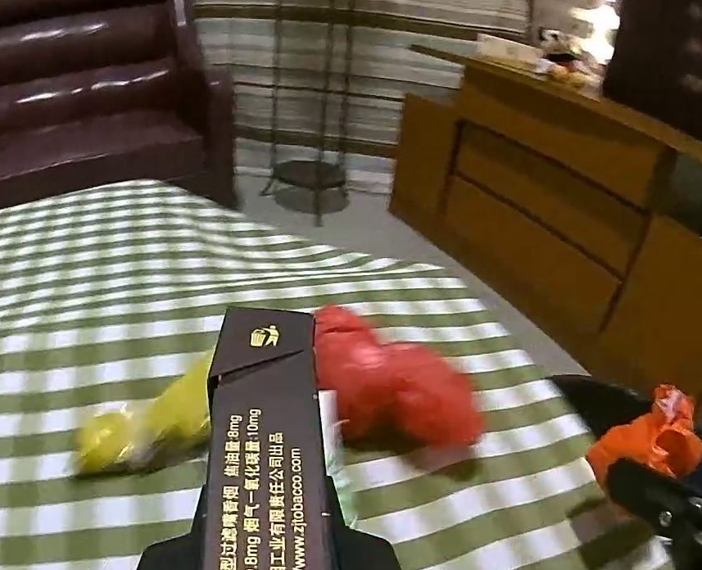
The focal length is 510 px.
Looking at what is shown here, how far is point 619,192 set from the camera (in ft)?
3.52

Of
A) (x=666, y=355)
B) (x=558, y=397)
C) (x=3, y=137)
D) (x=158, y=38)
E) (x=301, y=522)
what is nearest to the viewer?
(x=301, y=522)

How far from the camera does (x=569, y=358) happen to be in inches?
51.99

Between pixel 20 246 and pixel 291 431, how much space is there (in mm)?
389

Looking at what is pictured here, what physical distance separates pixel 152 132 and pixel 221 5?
744 millimetres

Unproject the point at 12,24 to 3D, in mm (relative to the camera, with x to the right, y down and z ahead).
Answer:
(-1238, -1117, 1460)

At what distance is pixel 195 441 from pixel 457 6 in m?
2.05

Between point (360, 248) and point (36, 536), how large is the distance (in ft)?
5.12

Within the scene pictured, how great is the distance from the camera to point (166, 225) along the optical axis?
0.42m

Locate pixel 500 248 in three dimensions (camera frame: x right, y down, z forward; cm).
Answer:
(45.9, -12.2, 150.2)

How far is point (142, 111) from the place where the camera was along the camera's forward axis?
1748 millimetres

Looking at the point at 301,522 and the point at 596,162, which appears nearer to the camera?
the point at 301,522

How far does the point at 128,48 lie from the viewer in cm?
172.8

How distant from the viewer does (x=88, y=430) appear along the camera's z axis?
0.597 ft

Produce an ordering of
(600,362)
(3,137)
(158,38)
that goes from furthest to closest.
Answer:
(158,38), (3,137), (600,362)

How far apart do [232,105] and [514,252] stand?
0.98 meters

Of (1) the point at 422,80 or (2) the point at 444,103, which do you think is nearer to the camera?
(2) the point at 444,103

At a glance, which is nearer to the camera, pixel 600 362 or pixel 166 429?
pixel 166 429

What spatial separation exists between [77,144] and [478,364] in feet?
5.17

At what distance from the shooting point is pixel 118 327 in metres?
0.26

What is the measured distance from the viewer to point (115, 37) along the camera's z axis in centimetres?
167.6

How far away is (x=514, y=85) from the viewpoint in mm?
1264

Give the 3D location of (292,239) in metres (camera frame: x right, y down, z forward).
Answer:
(-0.051, -0.041, 0.452)
